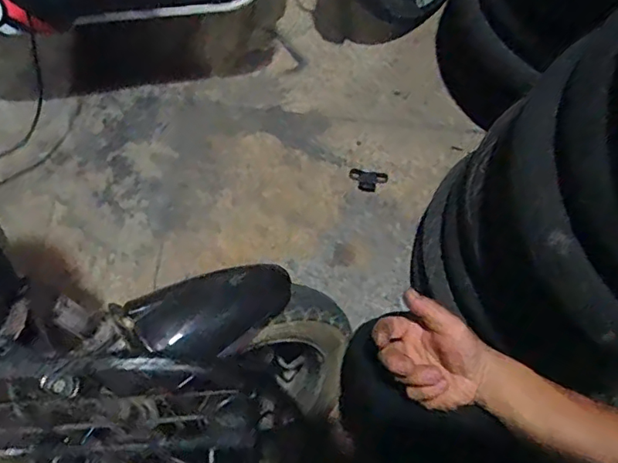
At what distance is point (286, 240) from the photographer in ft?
2.937

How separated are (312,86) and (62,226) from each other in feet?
1.581

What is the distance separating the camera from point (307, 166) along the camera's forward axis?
36.85 inches

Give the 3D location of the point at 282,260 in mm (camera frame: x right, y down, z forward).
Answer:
(-43, 47, 885)

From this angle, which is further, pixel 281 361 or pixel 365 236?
pixel 365 236

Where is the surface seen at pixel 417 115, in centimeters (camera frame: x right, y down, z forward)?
(19.0, -20.3, 95.3)

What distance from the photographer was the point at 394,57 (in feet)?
3.173

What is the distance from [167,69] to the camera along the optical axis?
0.959m

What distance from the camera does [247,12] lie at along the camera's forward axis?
0.997 meters

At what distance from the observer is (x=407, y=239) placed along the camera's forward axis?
895 mm

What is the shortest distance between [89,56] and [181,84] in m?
0.157

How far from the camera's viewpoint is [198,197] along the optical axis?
92.4 cm

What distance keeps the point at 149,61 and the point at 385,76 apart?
41.1 centimetres

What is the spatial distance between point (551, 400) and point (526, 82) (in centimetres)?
51.3

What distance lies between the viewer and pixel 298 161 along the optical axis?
0.938m

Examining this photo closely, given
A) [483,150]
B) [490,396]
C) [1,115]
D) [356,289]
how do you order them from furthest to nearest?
1. [1,115]
2. [356,289]
3. [483,150]
4. [490,396]

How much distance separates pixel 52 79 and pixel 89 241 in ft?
0.960

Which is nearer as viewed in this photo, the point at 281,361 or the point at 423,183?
the point at 281,361

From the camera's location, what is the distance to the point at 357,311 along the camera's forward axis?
864 millimetres

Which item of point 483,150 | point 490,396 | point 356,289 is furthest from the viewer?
point 356,289

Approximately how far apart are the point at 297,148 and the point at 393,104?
18.5 cm

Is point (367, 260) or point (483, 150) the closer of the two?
point (483, 150)

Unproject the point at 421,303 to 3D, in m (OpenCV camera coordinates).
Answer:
(0.105, 0.067, 0.509)
